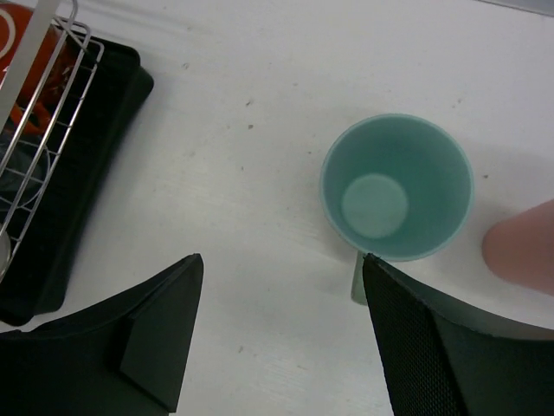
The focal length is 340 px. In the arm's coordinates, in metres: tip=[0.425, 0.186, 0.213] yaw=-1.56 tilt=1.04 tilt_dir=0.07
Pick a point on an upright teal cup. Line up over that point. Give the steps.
Upright teal cup: pixel (396, 186)
Going straight down, the gripper lands at: (304, 263)
Offset right in the picture ~ 0.092 m
Offset up in the picture ~ 0.074 m
Picture right, in the arm's axes = (cos(yaw), sin(yaw)) = (cos(-1.56), sin(-1.56)) = (0.011, -1.000)
Picture up, in the arm's axes = (-sin(yaw), cos(yaw)) = (1.000, 0.011)
Move = offset right * picture right + offset up * picture up = 0.092 * (0.011, -1.000) + 0.074 * (1.000, 0.011) = (0.075, -0.091) m
Target = tip + move = (0.425, 0.186) + (0.075, -0.091) = (0.500, 0.095) m
Distance to move = sqrt(0.075**2 + (-0.091)**2) = 0.118 m
Lined up before the move (within 0.02 m)? 0.118 >= 0.02, so no
